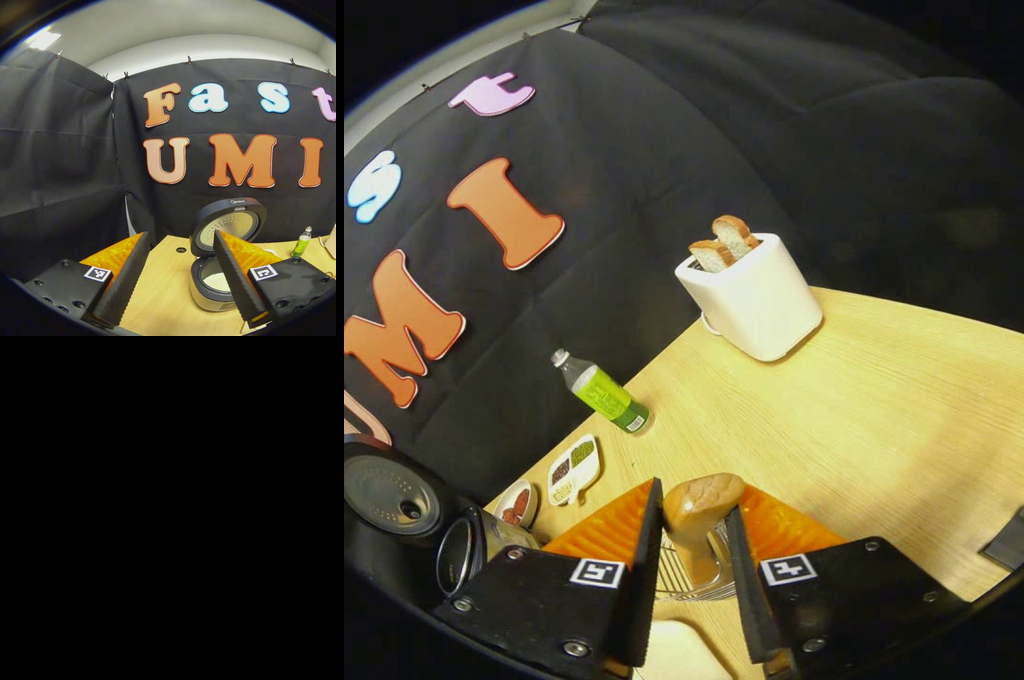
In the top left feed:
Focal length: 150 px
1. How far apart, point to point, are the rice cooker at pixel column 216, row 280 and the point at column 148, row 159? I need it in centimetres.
About 88.5 cm apart.
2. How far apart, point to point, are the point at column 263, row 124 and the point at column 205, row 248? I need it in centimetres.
About 71.8 cm apart.
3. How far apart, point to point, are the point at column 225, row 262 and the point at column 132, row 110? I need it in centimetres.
About 119.3 cm apart.
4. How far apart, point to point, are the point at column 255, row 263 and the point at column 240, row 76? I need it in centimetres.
About 99.4 cm apart.
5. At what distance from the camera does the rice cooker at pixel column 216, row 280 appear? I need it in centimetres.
36.3 cm or so.
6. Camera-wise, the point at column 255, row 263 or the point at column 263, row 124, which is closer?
Closer: the point at column 255, row 263
